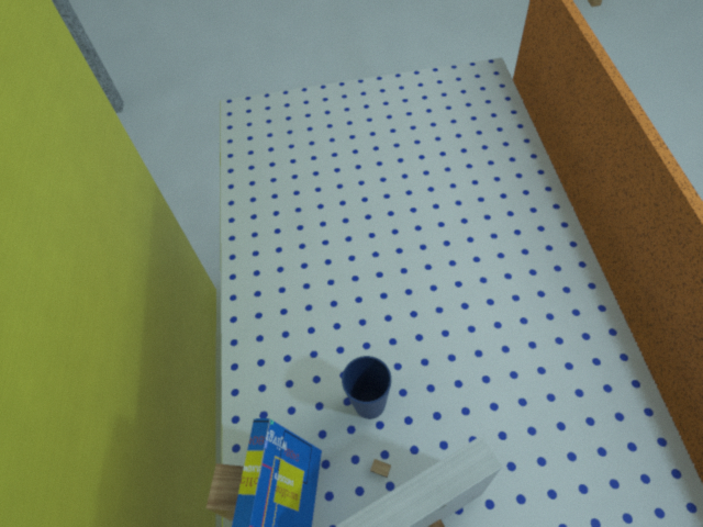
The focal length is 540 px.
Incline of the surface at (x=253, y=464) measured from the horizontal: 19°
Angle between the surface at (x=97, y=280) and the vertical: 0°
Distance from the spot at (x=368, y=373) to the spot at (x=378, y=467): 14.2 cm
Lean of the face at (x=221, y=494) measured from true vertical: 90°
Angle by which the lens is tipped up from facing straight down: 33°
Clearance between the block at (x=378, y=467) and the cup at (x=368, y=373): 6.3 cm
